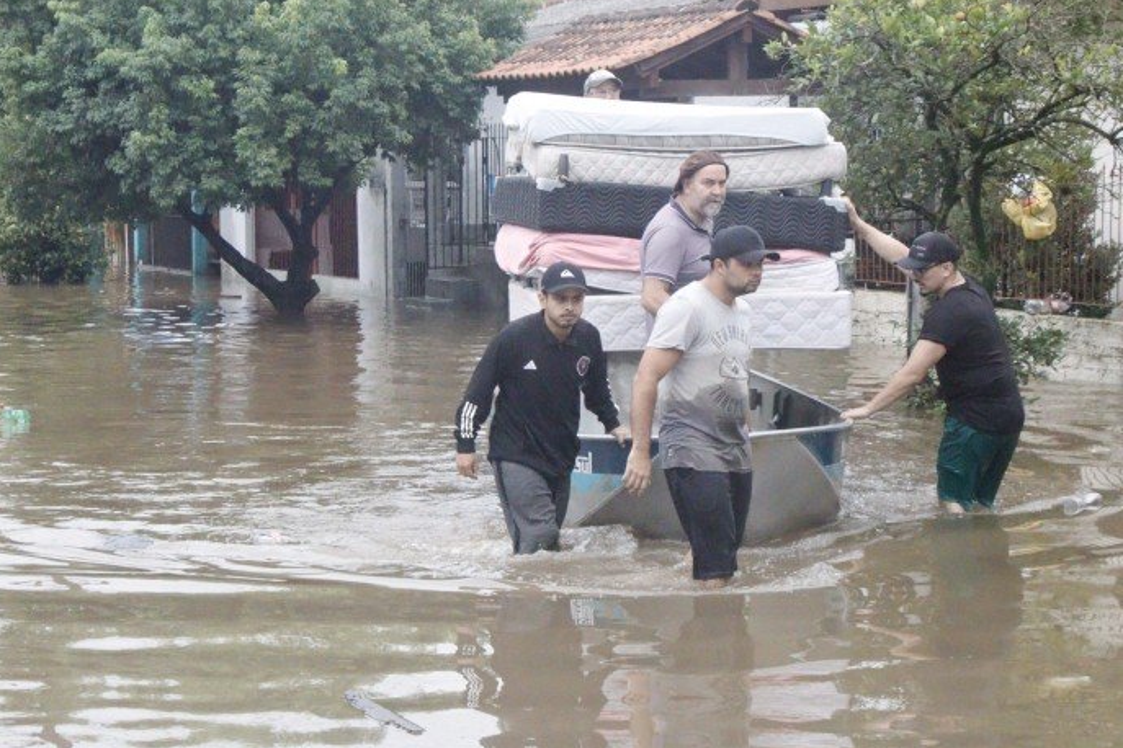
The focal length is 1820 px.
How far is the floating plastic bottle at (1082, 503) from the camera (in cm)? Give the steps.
Opposite edges: (1062, 509), (1102, 495)
Physical size ≈ 24.0 cm
Apparent size = √((1102 - 1062)² + (509 - 495)²) = 42 px
Depth = focal length · physical size / apparent size = 1820 · 24.0 / 42 = 1040.0 cm
